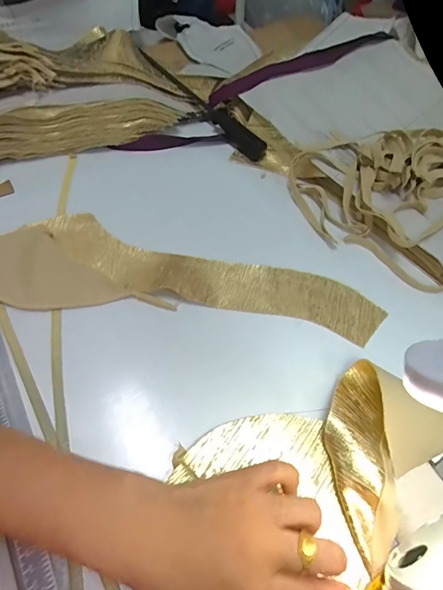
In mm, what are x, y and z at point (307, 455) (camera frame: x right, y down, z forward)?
(67, 124, 293)

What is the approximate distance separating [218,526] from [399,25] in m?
0.78

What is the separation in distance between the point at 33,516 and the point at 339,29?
63.2 centimetres

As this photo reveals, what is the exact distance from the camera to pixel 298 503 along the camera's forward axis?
0.23 meters

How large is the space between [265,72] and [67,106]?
25.0 cm

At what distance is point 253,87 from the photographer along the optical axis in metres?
0.48

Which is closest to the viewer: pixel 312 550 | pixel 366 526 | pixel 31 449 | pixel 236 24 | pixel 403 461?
pixel 312 550

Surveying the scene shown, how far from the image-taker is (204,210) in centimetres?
50.3

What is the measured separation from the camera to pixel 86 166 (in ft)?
1.51

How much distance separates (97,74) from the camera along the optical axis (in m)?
0.46

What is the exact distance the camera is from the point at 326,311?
0.36m

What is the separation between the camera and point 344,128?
48.3 cm

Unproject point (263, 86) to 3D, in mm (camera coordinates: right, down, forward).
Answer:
(54, -265, 481)

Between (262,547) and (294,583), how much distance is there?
0.03m

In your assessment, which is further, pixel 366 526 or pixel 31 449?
pixel 366 526

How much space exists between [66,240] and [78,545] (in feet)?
0.89

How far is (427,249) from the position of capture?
390mm

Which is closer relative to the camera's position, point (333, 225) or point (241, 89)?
point (333, 225)

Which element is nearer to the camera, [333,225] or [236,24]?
[333,225]

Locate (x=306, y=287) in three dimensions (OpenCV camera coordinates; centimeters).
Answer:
(8.4, -0.7, 37.5)

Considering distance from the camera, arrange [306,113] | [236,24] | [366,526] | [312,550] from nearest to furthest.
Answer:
[312,550] → [366,526] → [306,113] → [236,24]

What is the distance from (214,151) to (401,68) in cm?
26.5

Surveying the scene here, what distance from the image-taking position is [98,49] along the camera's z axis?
48.1cm
